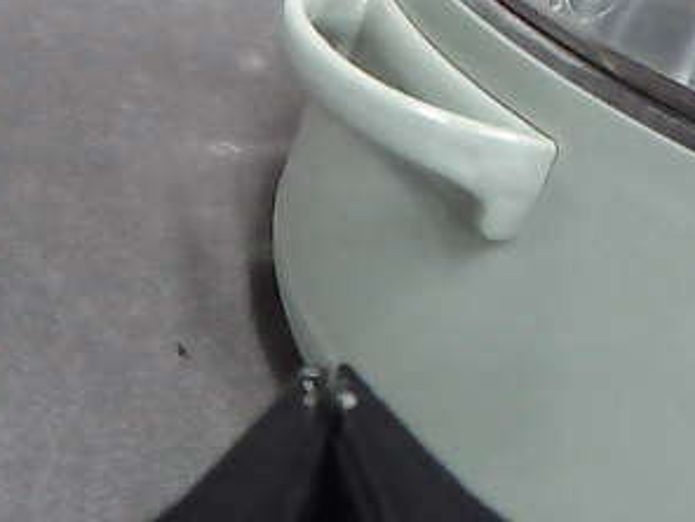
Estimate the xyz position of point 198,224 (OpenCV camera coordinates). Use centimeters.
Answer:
(-5.1, -1.3, 36.5)

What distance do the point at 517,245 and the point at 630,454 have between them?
0.05 meters

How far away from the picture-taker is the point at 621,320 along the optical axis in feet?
0.72

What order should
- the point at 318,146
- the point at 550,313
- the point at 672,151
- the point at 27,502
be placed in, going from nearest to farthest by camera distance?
the point at 672,151, the point at 550,313, the point at 27,502, the point at 318,146

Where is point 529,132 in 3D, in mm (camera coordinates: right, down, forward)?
(38, -26, 219)

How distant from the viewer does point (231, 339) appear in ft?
1.06

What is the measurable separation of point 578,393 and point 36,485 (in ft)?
0.43

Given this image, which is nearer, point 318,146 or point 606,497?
point 606,497

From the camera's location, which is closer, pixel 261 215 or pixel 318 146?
pixel 318 146

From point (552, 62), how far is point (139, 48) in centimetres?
27.6

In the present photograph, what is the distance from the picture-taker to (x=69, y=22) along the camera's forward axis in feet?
1.48

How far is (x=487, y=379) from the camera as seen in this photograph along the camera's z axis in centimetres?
24.4

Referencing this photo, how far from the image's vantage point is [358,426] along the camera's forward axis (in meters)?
0.11

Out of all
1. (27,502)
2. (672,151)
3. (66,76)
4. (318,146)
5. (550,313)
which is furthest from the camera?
(66,76)

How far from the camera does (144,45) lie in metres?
0.45

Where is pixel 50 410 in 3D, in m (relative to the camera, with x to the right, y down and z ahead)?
(-0.078, 0.039, 0.283)

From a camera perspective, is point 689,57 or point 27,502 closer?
point 27,502

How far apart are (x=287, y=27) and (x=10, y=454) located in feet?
0.42

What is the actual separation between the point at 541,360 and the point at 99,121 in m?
0.23

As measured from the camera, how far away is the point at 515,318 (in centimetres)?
23.5

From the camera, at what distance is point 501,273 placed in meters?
0.23

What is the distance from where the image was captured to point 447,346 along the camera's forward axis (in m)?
0.25

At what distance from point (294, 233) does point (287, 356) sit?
1.70 inches
